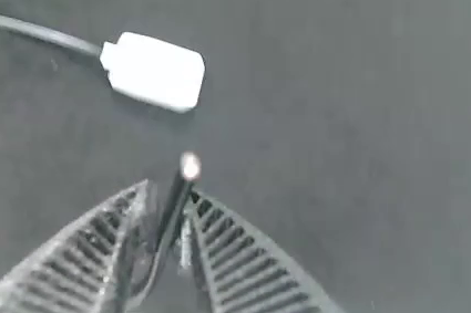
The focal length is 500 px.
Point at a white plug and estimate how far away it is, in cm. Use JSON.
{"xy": [159, 73], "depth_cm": 29.3}
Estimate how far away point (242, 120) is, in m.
0.32
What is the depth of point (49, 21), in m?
0.28
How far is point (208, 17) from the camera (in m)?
0.32
